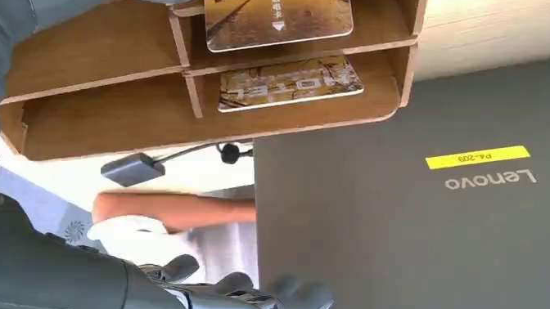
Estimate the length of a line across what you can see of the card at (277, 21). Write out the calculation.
Real size: about 6.0 cm
Opposite edges: (205, 21), (352, 21)
Size in the image = 352 - 205 = 147 px
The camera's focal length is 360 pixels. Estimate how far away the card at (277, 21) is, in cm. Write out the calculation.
Distance = focal length * real size / size in the image = 360 * 6.0 / 147 = 14.7 cm
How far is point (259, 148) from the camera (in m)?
0.335
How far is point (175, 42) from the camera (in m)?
0.169
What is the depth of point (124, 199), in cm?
54.1
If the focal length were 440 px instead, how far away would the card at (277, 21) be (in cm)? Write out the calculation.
Distance = focal length * real size / size in the image = 440 * 6.0 / 147 = 18.0 cm
